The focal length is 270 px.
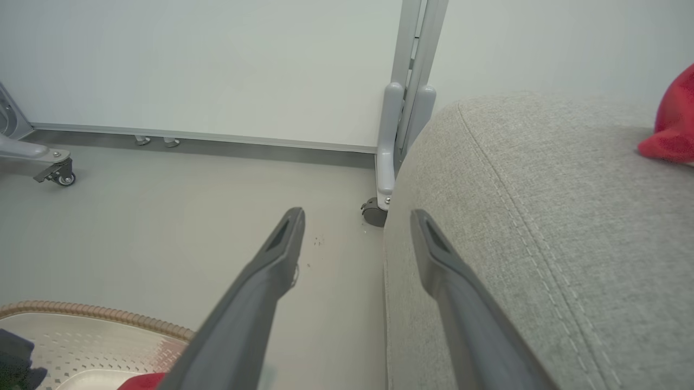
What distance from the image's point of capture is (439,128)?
0.28 m

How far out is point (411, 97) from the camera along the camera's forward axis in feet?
1.95

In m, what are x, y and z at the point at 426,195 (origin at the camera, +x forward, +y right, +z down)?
(0.245, 0.072, -0.019)

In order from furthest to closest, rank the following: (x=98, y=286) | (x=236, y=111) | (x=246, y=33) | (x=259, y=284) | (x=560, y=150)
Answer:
(x=236, y=111)
(x=246, y=33)
(x=98, y=286)
(x=560, y=150)
(x=259, y=284)

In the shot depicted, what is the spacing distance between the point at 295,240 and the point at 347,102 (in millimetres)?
591

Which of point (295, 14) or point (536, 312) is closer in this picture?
point (536, 312)

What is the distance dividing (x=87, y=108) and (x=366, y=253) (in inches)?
32.48

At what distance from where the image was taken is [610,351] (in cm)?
9.9

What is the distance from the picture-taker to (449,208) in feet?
0.68

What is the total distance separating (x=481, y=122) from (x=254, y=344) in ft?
0.84

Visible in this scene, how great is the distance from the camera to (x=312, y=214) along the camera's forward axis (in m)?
0.63

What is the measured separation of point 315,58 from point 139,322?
554 mm

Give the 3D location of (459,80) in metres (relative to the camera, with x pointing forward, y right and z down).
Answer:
(0.565, 0.239, -0.296)

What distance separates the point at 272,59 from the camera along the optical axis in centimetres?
56.0

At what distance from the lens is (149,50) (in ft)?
1.82

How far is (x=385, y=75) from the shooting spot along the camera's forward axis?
1.875ft

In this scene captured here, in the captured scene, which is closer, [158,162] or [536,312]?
[536,312]

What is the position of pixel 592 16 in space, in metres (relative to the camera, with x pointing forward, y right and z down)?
(0.460, 0.458, -0.378)

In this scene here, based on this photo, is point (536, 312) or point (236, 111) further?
point (236, 111)

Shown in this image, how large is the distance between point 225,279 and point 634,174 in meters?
0.55

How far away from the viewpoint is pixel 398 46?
530 millimetres

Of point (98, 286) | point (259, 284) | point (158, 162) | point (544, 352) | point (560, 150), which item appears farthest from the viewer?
point (158, 162)
